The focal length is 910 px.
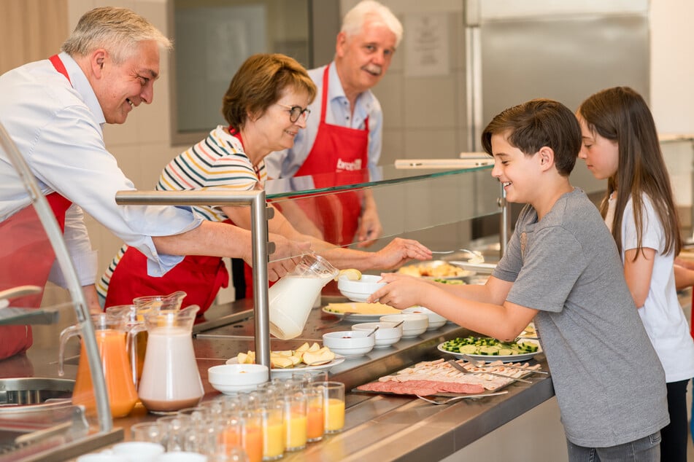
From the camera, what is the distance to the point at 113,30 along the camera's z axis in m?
2.06

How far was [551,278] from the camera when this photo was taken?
1.97 meters

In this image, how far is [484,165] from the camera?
9.37ft

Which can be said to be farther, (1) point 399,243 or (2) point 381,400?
(1) point 399,243

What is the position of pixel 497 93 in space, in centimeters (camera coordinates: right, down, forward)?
(84, -77, 513)

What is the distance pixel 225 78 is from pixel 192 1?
1.49 feet

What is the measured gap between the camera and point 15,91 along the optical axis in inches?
78.0

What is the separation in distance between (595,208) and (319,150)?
1804 mm

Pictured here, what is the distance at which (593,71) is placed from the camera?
4.92 meters

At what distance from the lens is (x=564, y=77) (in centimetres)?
498

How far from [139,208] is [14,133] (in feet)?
1.07

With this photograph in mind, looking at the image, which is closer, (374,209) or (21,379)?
(21,379)

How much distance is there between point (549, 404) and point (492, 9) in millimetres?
3211

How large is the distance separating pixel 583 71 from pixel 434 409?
11.2 ft

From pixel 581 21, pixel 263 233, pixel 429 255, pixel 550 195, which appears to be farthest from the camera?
pixel 581 21

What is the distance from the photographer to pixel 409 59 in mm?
5340

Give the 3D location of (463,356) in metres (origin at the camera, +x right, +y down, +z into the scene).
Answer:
(0.30, 0.33, 2.36)

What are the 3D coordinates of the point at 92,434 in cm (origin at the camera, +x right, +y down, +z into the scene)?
(-41, 33, 147)

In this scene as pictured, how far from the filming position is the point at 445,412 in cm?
192

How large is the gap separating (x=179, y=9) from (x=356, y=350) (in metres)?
3.20

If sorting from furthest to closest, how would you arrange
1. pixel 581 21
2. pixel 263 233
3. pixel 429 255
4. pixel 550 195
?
pixel 581 21
pixel 429 255
pixel 550 195
pixel 263 233

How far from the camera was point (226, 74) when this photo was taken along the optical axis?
5.11 metres

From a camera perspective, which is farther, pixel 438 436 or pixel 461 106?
pixel 461 106
